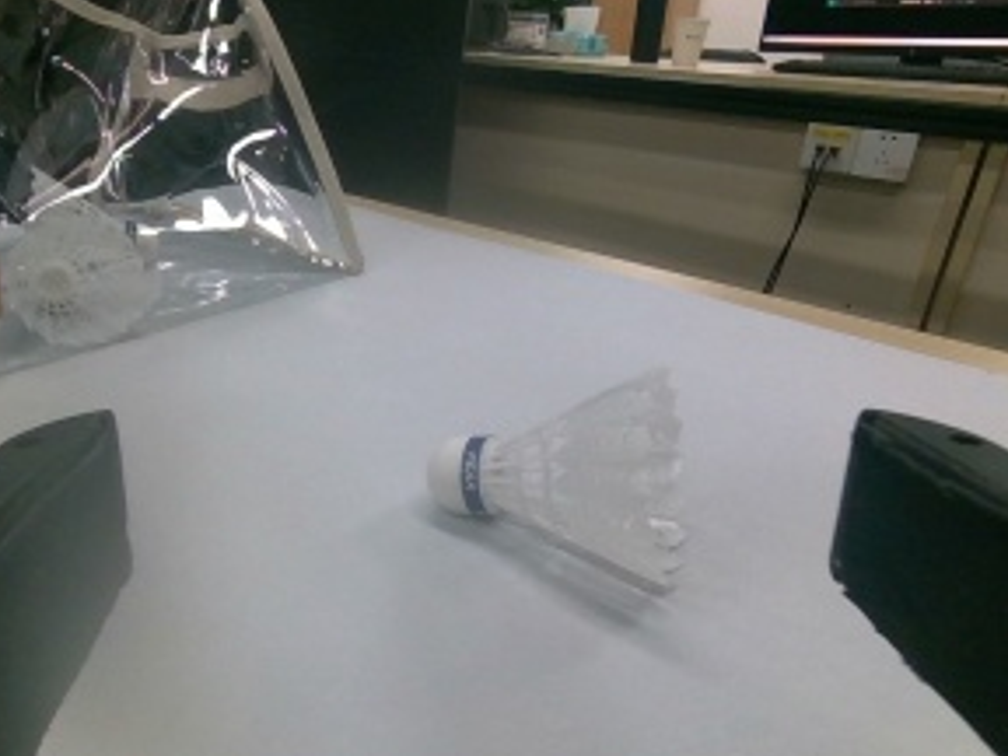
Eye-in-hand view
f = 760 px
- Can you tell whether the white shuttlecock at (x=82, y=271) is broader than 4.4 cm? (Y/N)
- Y
